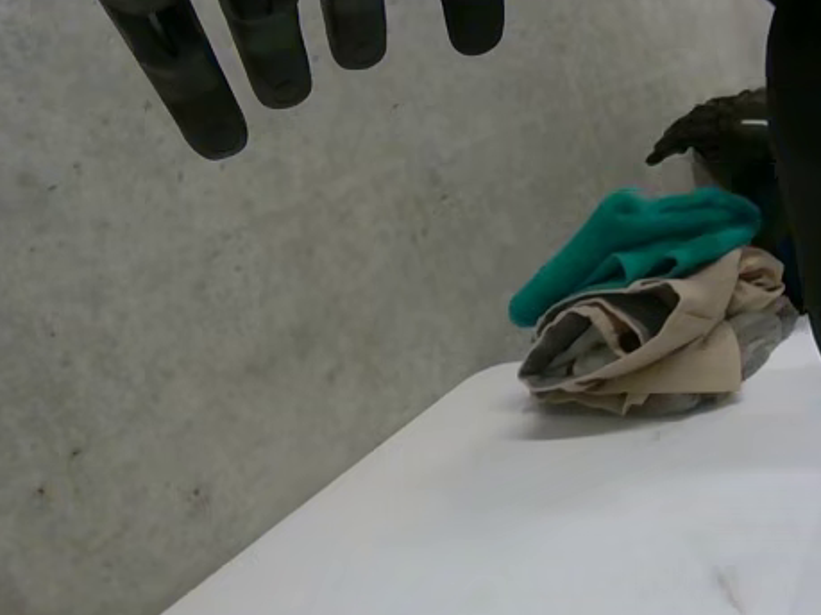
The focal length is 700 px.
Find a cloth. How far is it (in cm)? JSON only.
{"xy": [659, 345], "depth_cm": 58.5}
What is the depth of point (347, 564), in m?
0.587
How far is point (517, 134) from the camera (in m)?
1.175
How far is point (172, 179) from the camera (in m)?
0.713
